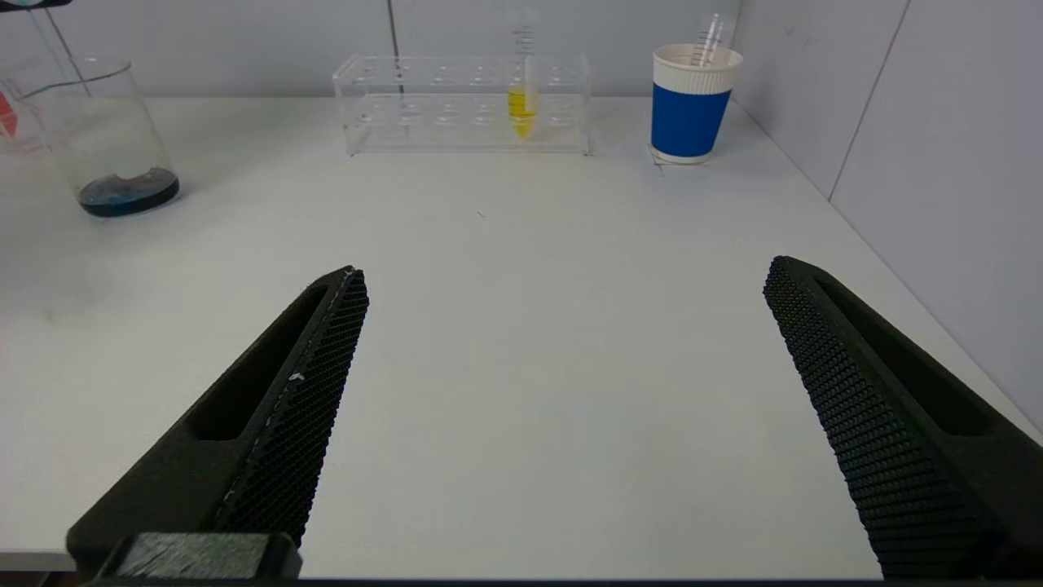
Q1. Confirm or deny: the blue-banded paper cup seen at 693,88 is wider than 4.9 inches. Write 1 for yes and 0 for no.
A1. 0

